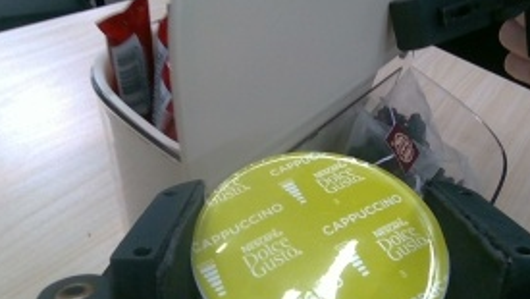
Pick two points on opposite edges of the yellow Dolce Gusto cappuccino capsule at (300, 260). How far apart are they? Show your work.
Real span ≈ 4.6 cm
Opposite edges: (193, 260), (448, 260)
Span in the image = 448 - 193 = 255 px
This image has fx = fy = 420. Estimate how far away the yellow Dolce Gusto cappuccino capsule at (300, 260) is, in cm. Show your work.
Depth = focal length · real span / span in the image = 420 · 4.6 / 255 = 7.6 cm
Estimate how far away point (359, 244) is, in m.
0.076
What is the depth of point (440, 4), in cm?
18.7
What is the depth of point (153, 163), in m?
0.151
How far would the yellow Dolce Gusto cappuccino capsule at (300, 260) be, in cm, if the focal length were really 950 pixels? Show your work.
Depth = focal length · real span / span in the image = 950 · 4.6 / 255 = 17.1 cm
